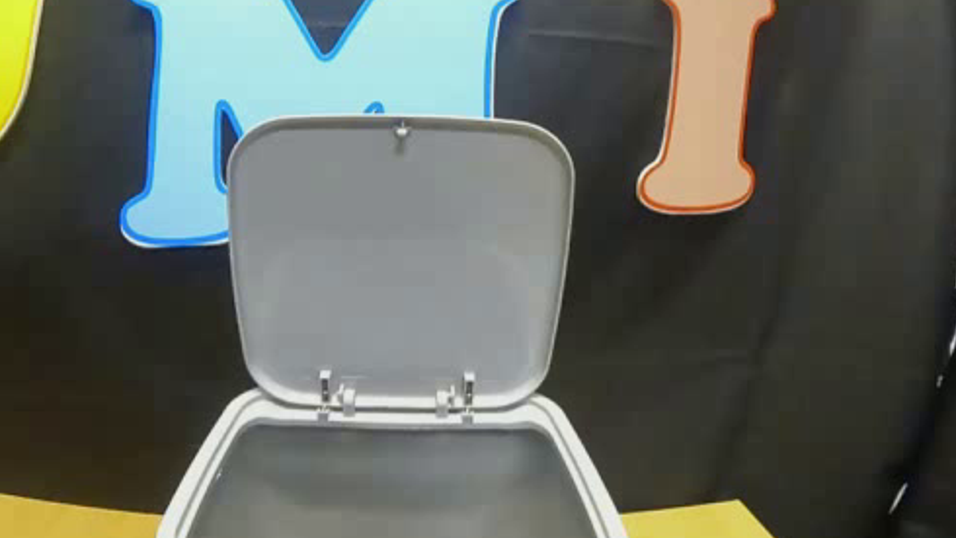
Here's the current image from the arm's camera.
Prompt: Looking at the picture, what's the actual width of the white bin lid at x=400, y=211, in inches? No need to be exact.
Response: ~7 inches

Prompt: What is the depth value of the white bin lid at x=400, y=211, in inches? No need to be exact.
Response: ~13 inches

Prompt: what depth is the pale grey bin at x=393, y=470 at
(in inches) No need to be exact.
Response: ~15 inches

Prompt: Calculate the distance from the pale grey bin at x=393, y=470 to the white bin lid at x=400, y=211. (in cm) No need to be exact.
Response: ~19 centimeters

